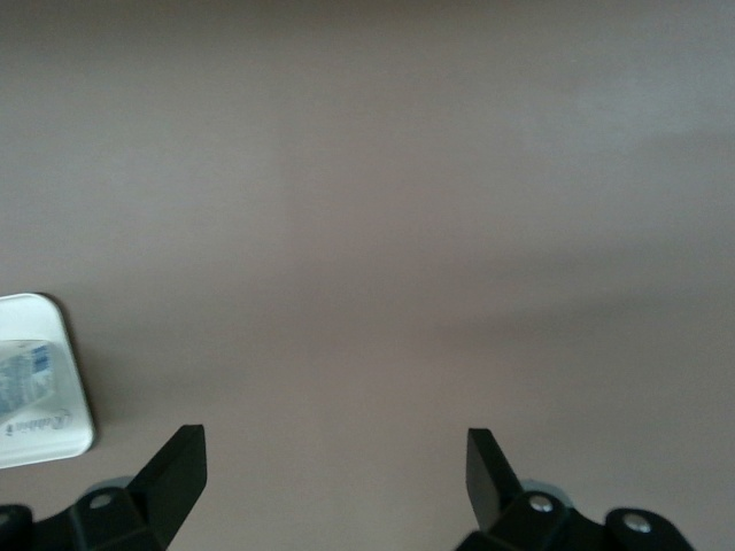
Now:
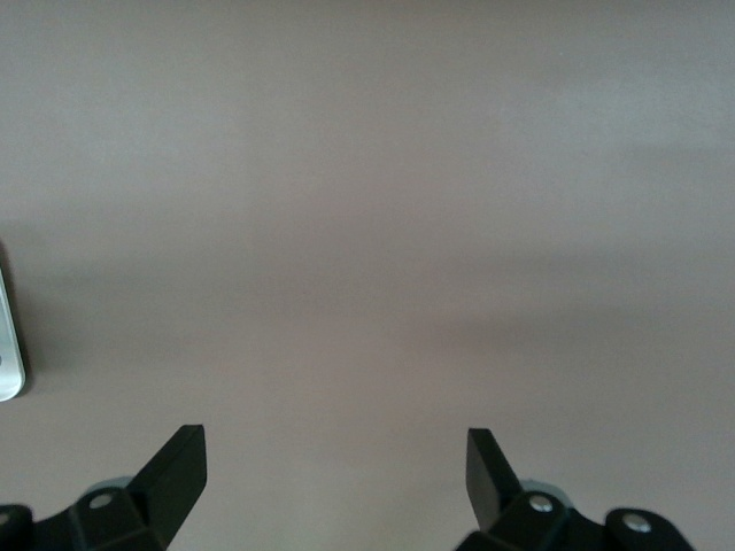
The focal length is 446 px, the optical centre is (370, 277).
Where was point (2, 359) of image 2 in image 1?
[72, 415]
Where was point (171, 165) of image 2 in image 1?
[214, 213]
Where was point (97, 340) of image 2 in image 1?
[157, 387]
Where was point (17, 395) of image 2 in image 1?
[89, 449]
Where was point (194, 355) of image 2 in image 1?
[251, 392]
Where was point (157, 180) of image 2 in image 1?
[202, 228]
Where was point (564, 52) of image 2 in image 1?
[577, 58]
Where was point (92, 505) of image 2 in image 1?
on the gripper
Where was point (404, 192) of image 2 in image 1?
[438, 211]
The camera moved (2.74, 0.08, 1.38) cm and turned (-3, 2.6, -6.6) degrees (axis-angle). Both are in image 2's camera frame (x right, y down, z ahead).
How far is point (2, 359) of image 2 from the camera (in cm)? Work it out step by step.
In image 1: (72, 415)
Lens distortion: small
With the camera's turn undone = (72, 415) rotated by (3, -2.6, 6.6) degrees = (33, 357)
Disparity in x = 33 - 2 = 31 px
Pixels from centre = 33 - 370 = -337 px
Depth = (focal length * move right - pixels from centre * move ahead) / disparity = (446 * 2.74 - (-337) * 1.38) / 31 = (1222.04 - (-465.06)) / 31 = 1687.1 / 31 = 54.4 cm
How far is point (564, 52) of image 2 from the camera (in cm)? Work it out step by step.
In image 1: (577, 58)
Lens distortion: small
With the camera's turn undone = (577, 58) rotated by (3, -2.6, 6.6) degrees = (583, 58)
Disparity in x = 583 - 564 = 19 px
Pixels from centre = 583 - 370 = 213 px
Depth = (focal length * move right - pixels from centre * move ahead) / disparity = (446 * 2.74 - 213 * 1.38) / 19 = (1222.04 - 293.94) / 19 = 928.1 / 19 = 48.8 cm
